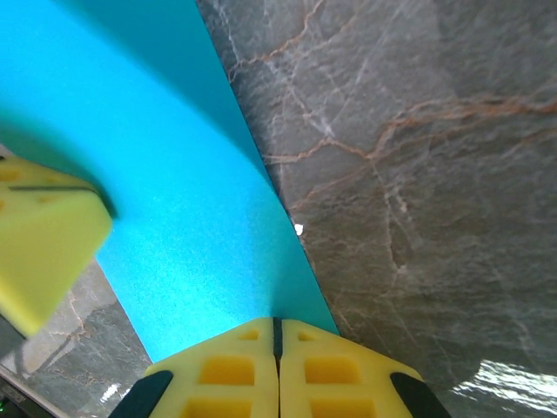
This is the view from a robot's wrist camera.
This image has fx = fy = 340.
1. In three-dimensional space, how far apart are the sheet at [174, 200] and point [105, 182]? Use inches. Use a full sentence.
The segment joining the sheet at [174, 200] and point [105, 182] has a length of 1.2 inches.
2. Tell me the distance between the camera and point [105, 182]. Use inches. Use a full sentence.
From where the picture was taken, point [105, 182] is about 4.1 inches away.
3. Distance from camera to point [110, 244] minus distance to point [276, 127]: what is it? Use inches. Use a full sentence.
The distance from the camera to point [110, 244] minus the distance to point [276, 127] comes out to 2.1 inches.
4. Can you tell how far the sheet at [174, 200] is from the camera? Use inches. Use a full sentence.
The distance between the lens and the sheet at [174, 200] is 3.6 inches.
5. Quick one: point [282, 185] nearer the lens than point [110, 296]?
Yes.
